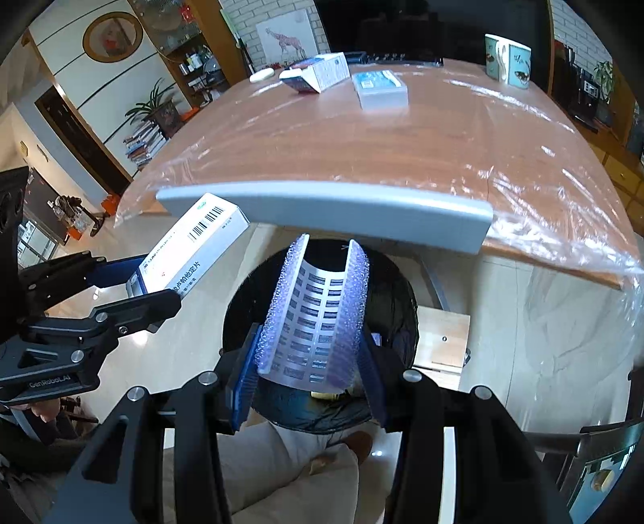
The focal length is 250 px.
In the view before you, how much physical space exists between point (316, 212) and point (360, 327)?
3.48 inches

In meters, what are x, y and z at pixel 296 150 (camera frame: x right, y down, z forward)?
(-0.013, -0.113, 0.213)

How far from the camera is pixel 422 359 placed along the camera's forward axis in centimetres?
42.1

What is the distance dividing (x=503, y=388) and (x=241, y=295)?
0.936 metres

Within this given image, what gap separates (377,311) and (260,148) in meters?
0.285

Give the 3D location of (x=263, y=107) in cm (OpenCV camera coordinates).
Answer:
(-7.0, -24.5, 30.7)

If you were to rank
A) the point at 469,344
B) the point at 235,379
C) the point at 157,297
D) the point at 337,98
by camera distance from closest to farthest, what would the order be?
the point at 235,379 < the point at 157,297 < the point at 337,98 < the point at 469,344

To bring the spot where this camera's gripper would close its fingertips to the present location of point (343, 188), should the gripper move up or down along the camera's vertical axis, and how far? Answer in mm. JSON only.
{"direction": "up", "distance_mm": 86}

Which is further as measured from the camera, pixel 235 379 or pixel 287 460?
pixel 287 460

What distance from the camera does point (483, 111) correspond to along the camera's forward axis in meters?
0.179

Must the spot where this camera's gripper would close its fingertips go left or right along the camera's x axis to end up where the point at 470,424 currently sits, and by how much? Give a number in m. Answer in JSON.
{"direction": "right", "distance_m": 0.046}

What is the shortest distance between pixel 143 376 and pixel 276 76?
1.524 m

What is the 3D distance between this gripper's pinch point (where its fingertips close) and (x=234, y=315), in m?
0.212

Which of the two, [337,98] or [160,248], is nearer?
[160,248]

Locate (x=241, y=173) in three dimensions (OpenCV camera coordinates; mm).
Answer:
(-66, -94, 220)

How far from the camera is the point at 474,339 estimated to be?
74.4cm

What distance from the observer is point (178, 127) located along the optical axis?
1.383 metres

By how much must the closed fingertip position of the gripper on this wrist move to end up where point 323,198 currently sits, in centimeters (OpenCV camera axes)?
(0.7, -8.1, 1.8)

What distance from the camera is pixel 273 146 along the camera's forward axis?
0.752 feet

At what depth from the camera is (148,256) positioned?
0.149 metres

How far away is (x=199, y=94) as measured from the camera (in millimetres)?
1538

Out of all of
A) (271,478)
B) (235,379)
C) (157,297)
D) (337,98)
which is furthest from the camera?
(271,478)

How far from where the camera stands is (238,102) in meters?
0.367

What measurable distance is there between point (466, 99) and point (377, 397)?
32.1 centimetres

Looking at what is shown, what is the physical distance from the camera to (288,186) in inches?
6.16

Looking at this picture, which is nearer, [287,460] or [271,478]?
[271,478]

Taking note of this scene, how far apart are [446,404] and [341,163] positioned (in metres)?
0.177
